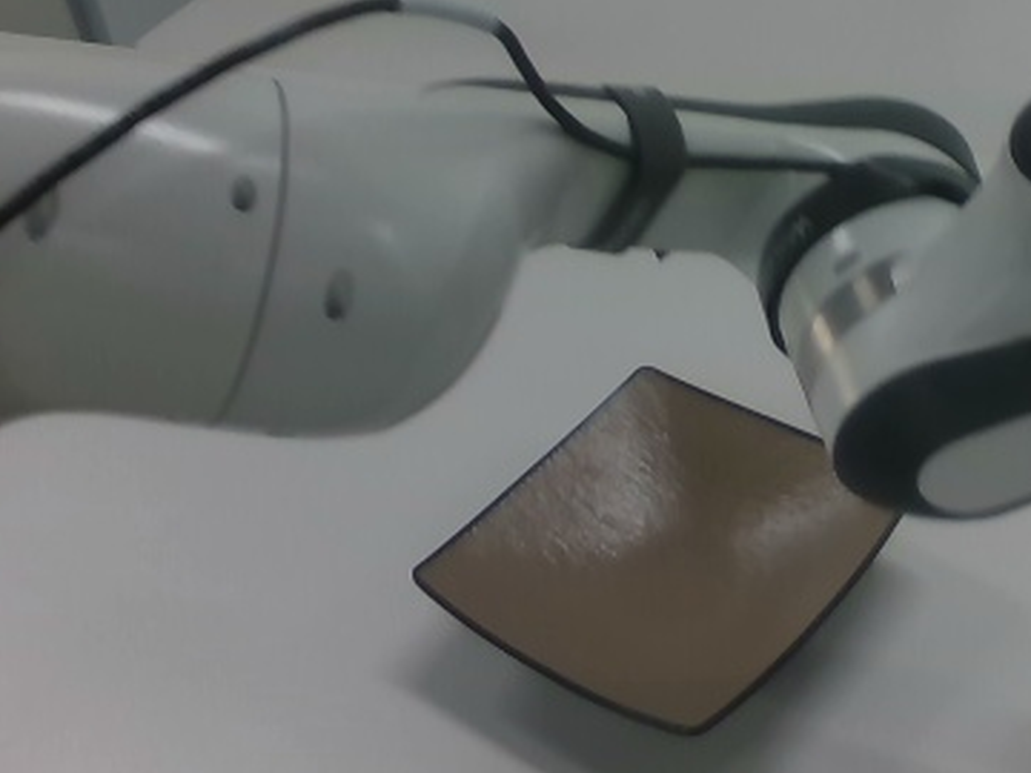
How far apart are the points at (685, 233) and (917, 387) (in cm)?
12.4
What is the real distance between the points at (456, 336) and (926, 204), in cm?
20.3
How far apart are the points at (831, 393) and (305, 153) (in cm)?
21.4
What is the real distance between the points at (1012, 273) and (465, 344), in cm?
18.6
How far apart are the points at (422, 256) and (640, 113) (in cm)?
15.4
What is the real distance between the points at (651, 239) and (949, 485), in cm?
14.8
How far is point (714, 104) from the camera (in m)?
0.67
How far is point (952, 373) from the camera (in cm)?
58.8
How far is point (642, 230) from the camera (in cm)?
66.0
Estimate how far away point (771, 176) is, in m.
0.67
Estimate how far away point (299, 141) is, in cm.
49.7
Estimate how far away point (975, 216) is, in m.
0.60
